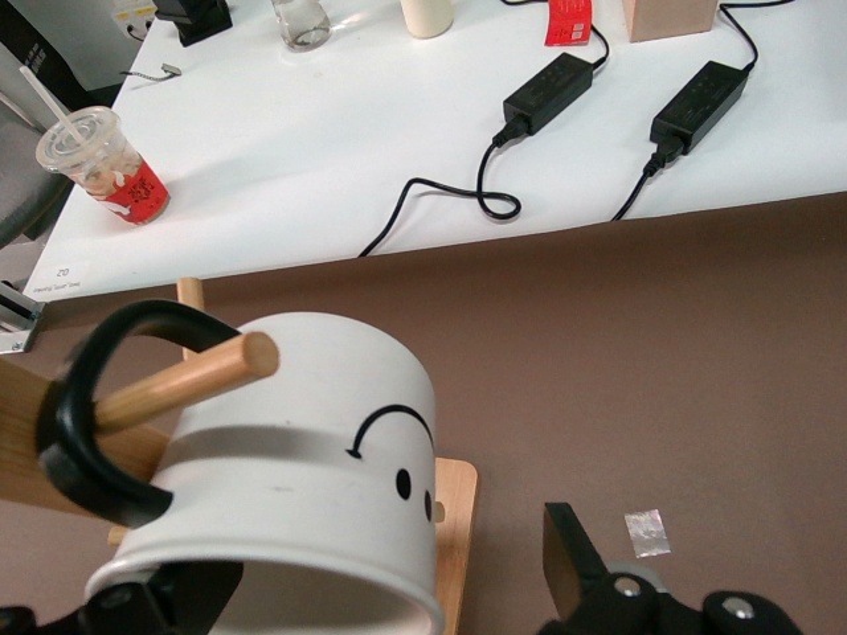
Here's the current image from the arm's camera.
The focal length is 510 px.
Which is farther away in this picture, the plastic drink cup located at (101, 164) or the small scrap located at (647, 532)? The plastic drink cup, by depth.
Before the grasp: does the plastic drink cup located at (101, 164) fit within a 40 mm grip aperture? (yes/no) No
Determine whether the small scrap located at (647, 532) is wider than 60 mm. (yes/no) No
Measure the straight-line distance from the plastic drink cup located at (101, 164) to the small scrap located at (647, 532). Somewhere around 67.4 cm.
